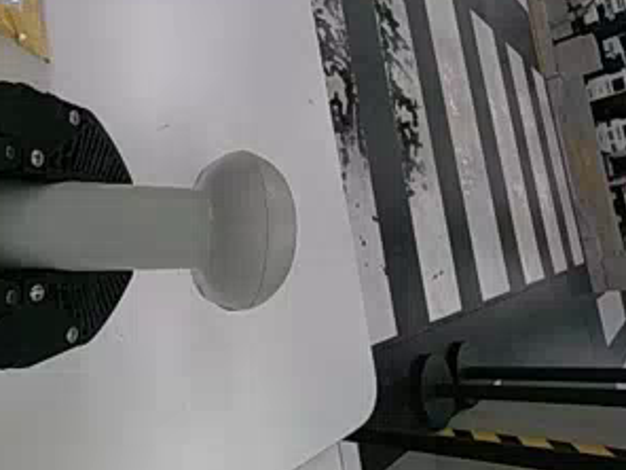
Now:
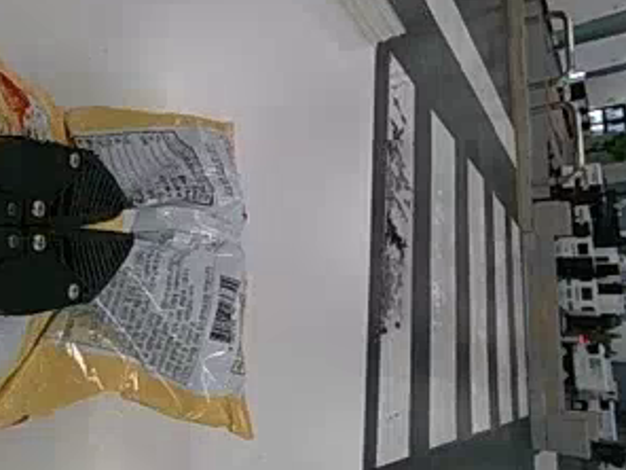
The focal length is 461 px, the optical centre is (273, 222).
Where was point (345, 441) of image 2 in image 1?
[314, 165]
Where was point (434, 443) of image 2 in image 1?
[487, 296]
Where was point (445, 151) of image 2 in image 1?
[441, 4]
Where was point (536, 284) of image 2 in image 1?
[571, 132]
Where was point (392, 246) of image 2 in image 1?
[402, 109]
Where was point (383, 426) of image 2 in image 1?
[429, 286]
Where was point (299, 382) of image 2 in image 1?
[236, 91]
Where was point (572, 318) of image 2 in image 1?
[617, 160]
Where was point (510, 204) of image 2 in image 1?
[528, 52]
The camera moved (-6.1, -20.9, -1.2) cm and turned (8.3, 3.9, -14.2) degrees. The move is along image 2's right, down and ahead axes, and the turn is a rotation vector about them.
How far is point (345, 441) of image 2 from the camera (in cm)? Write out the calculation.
Same point in image 1: (314, 165)
Lens distortion: small
Without the rotation = (314, 165) rotated by (-8.3, -3.9, 14.2) degrees = (287, 239)
Parallax in y = 239 − 441 = -202 px
Pixels from centre = 239 − 222 = 17 px
Depth = (focal length × move down − pixels from centre × move ahead) / parallax = (461 × (-20.9) − 17 × (-1.2)) / (-202) = (-9634.9 − (-20.4)) / (-202) = -9614.5 / (-202) = 47.6 cm
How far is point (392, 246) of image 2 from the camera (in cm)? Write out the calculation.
Same point in image 1: (402, 109)
Lens distortion: small
Without the rotation = (402, 109) rotated by (-8.3, -3.9, 14.2) degrees = (382, 208)
Parallax in y = 208 − 246 = -38 px
Pixels from centre = 208 − 222 = -14 px
Depth = (focal length × move down − pixels from centre × move ahead) / parallax = (461 × (-20.9) − (-14) × (-1.2)) / (-38) = (-9634.9 − 16.8) / (-38) = -9651.7 / (-38) = 254.0 cm
